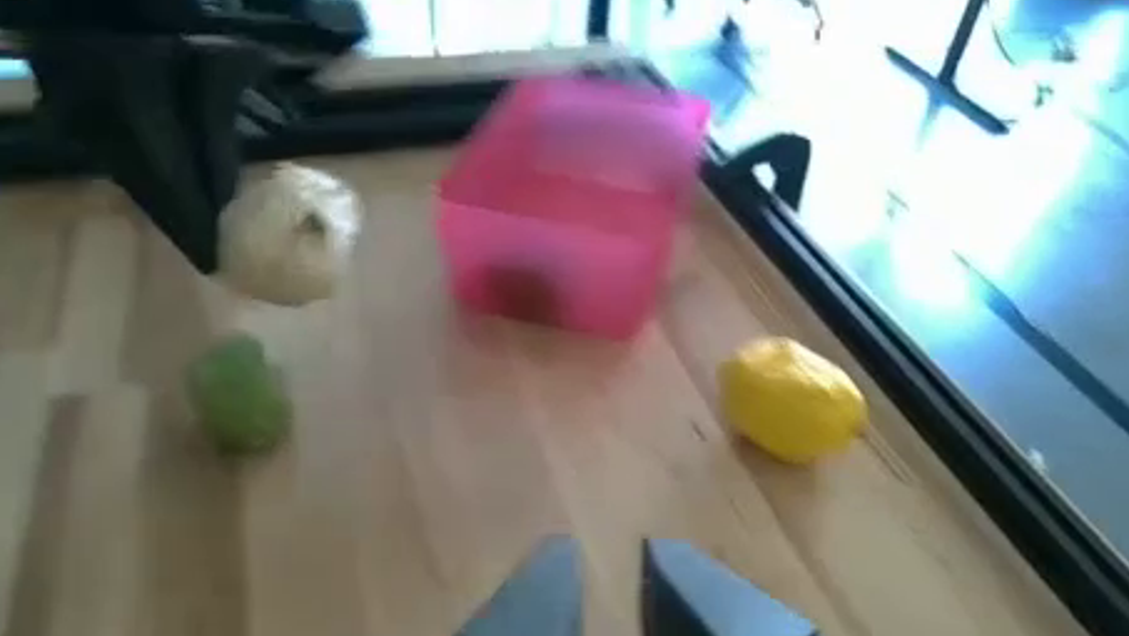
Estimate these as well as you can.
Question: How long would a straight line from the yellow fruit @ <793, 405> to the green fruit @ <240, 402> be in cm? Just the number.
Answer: 24.0

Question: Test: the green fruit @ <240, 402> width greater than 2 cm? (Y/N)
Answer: Y.

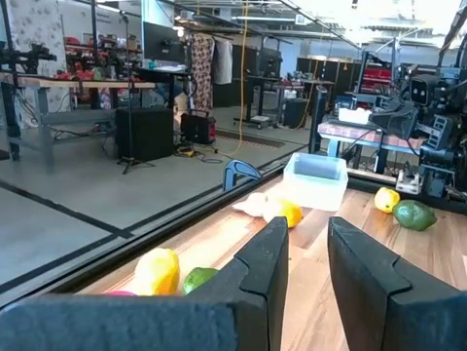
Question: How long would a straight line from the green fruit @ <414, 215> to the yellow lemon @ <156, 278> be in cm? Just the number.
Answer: 44.3

